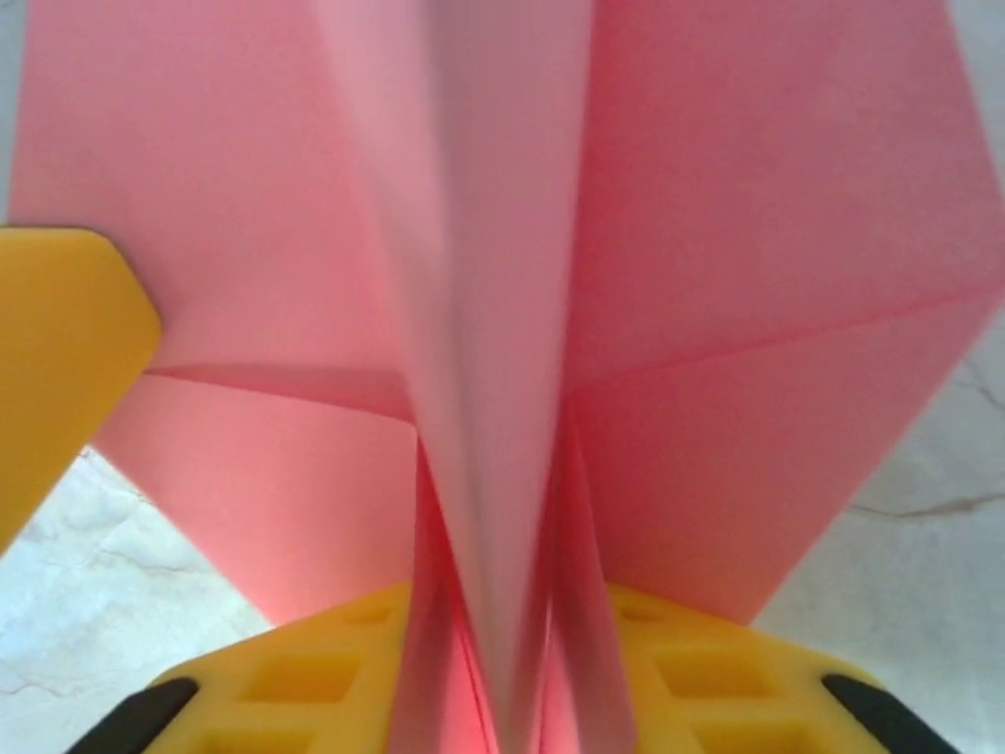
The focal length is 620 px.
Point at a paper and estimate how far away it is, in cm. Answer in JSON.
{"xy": [702, 226], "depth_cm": 6.9}
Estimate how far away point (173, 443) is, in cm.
8.5
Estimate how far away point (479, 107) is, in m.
0.064
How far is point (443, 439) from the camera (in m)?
0.076
